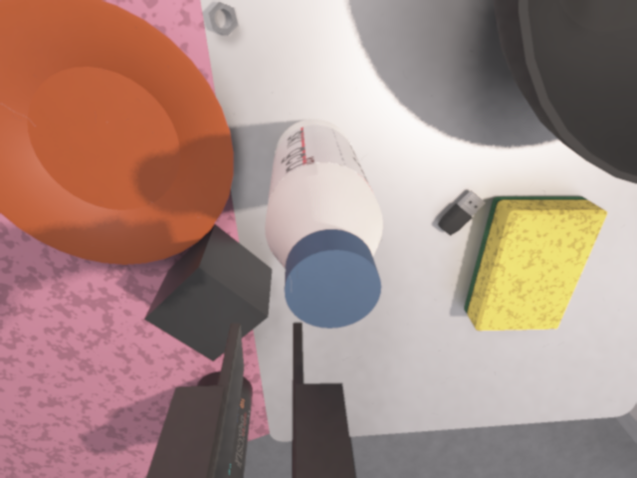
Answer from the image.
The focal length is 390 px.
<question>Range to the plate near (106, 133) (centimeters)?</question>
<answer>21 centimeters.</answer>
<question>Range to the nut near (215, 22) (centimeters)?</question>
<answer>19 centimeters.</answer>
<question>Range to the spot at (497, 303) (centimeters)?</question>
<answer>26 centimeters.</answer>
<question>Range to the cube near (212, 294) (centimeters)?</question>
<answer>22 centimeters.</answer>
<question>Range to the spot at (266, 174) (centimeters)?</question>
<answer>24 centimeters.</answer>
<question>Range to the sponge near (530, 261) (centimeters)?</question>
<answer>25 centimeters.</answer>
